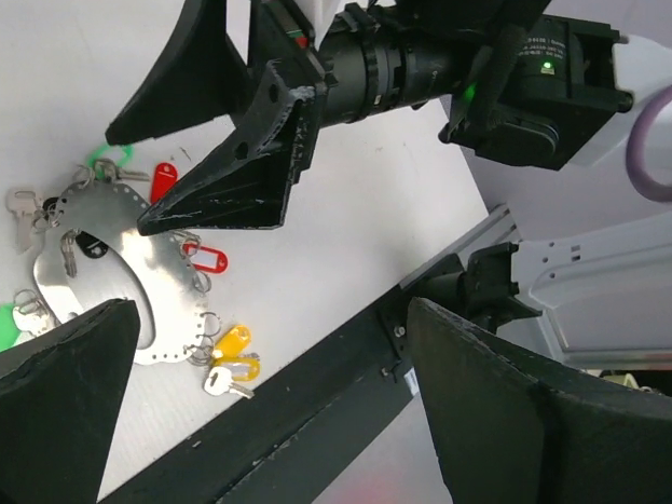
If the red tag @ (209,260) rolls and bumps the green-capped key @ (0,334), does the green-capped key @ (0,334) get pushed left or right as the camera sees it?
left
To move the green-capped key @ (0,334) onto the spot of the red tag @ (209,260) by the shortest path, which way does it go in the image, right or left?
right
